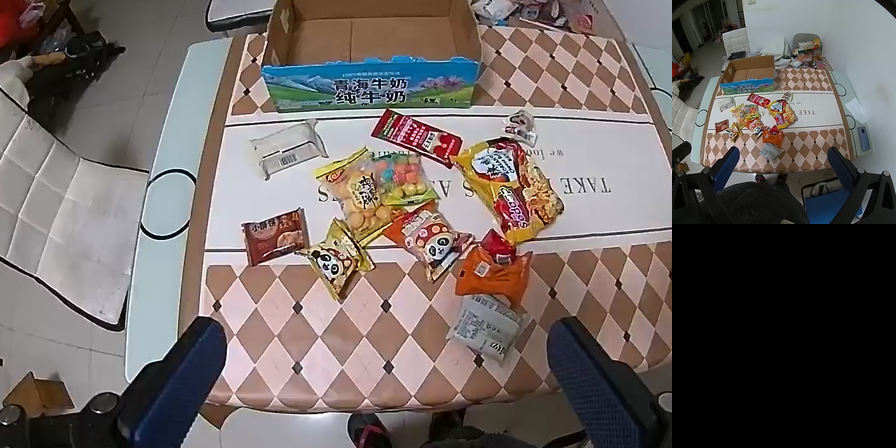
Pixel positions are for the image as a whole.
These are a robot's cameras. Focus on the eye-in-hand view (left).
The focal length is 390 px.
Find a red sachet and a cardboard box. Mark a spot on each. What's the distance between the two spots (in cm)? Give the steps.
Red sachet: at (414, 136), depth ≈ 60.7 cm
Cardboard box: at (370, 39), depth ≈ 70.3 cm
Offset in the image plane ≈ 22.0 cm
Depth offset = 70.3 − 60.7 = 9.6 cm
Total distance = √(offset in the image plane² + depth offset²) = √(22.0² + 9.6²) = 24.0 cm
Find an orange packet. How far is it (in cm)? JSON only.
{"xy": [494, 272], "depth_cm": 49.9}
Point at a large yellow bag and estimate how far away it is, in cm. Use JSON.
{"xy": [510, 180], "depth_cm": 56.5}
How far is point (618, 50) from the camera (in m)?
0.715
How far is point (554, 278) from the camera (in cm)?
52.4
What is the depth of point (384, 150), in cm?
60.0
